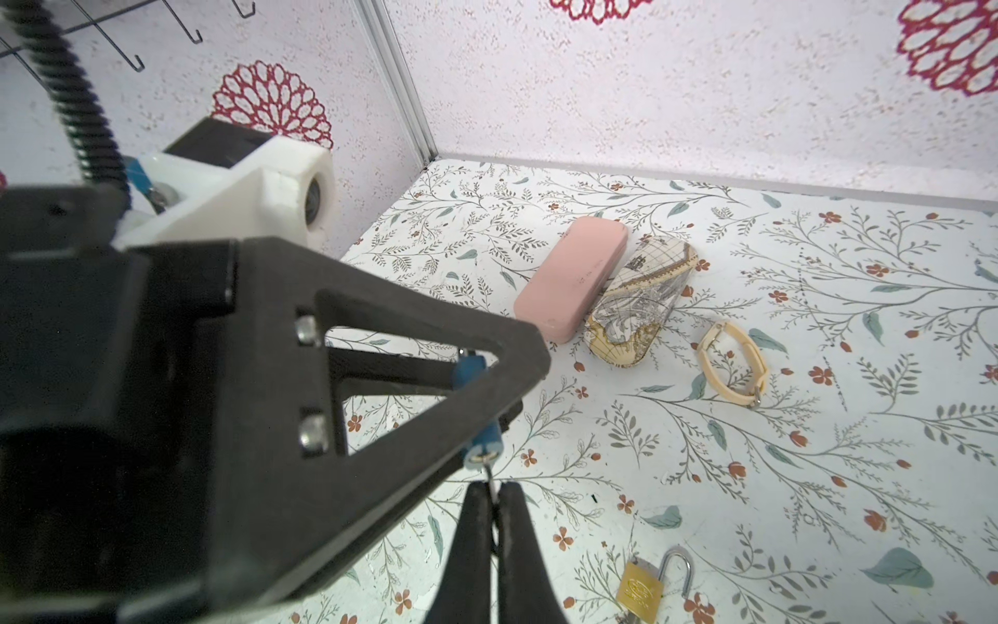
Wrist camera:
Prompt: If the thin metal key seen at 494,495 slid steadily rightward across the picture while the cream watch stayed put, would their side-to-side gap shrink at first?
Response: yes

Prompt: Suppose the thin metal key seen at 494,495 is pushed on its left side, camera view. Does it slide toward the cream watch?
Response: yes

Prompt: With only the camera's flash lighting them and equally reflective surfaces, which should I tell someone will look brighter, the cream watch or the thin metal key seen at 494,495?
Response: the thin metal key

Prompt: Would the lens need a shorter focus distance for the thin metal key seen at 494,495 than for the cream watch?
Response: yes

